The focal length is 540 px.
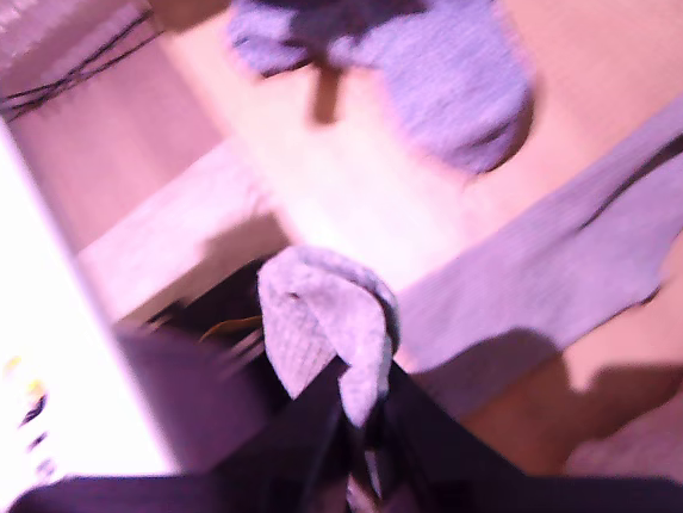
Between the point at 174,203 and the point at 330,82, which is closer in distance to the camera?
the point at 330,82

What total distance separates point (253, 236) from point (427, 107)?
863 millimetres

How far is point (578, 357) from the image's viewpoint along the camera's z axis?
30.7 centimetres

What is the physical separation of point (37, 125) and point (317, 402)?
4.956ft

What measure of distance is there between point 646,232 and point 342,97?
0.204 meters

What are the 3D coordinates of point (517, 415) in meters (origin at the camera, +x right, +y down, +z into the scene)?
(0.102, 0.092, 0.310)

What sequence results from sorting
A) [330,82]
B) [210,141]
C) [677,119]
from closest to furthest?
1. [677,119]
2. [330,82]
3. [210,141]

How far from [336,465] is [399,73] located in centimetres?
28.9

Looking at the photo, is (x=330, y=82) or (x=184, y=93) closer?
(x=330, y=82)

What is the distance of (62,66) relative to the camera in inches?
51.41

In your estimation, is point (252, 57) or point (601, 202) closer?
point (601, 202)

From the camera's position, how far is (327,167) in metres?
0.357

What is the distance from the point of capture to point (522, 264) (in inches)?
12.61

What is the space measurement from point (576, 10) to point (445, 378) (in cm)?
24.0

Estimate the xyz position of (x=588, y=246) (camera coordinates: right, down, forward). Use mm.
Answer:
(144, -6, 313)

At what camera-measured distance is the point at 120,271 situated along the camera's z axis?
126.1 cm

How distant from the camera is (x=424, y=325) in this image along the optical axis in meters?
0.328

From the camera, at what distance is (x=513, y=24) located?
1.115ft

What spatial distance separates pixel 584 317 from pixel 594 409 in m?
0.051

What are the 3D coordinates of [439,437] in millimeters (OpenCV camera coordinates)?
(16, 30, 89)

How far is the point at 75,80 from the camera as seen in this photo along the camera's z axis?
1.355m

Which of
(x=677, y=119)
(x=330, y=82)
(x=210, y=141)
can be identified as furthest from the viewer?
(x=210, y=141)

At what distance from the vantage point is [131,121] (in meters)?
1.312
